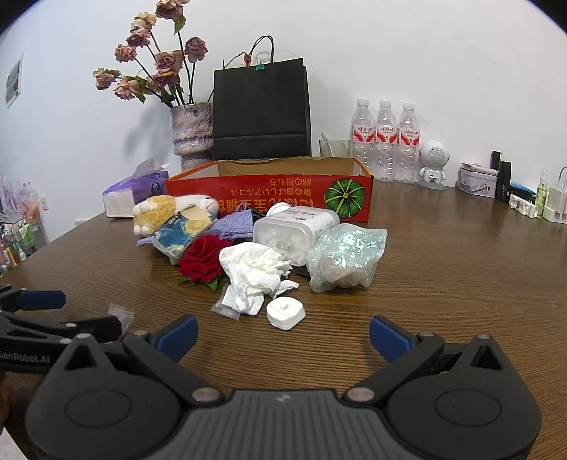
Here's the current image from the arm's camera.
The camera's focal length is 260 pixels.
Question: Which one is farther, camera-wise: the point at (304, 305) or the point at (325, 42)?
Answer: the point at (325, 42)

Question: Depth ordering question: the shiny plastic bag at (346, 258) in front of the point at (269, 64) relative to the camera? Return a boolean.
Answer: true

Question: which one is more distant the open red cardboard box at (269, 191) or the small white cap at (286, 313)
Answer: the open red cardboard box

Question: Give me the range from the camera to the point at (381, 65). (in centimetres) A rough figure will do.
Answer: ~55 cm

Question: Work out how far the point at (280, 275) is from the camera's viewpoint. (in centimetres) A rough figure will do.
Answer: ~23 cm

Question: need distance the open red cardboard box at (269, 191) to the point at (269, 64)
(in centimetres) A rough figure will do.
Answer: ~42 cm

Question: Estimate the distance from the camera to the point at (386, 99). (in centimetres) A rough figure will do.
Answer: ~59 cm

